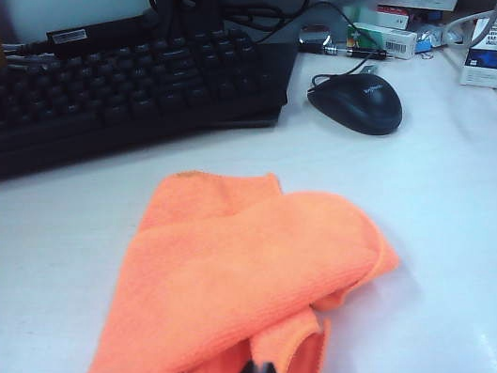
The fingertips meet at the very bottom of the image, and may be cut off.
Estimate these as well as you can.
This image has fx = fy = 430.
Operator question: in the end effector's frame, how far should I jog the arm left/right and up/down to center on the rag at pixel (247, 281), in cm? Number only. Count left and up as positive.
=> [+2.0, -6.9]
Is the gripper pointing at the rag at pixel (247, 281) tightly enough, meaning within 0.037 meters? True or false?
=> False.
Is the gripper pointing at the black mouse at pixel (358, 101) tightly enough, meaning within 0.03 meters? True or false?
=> False.
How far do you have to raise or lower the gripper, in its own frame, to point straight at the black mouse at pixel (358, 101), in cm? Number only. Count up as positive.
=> -3.5
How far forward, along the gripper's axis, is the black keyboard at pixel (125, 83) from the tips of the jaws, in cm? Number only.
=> 33.9
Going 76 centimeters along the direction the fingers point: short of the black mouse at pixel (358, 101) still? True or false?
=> False.
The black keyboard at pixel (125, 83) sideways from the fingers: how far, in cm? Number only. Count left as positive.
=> +16.0
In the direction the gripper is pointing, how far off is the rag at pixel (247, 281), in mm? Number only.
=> 110
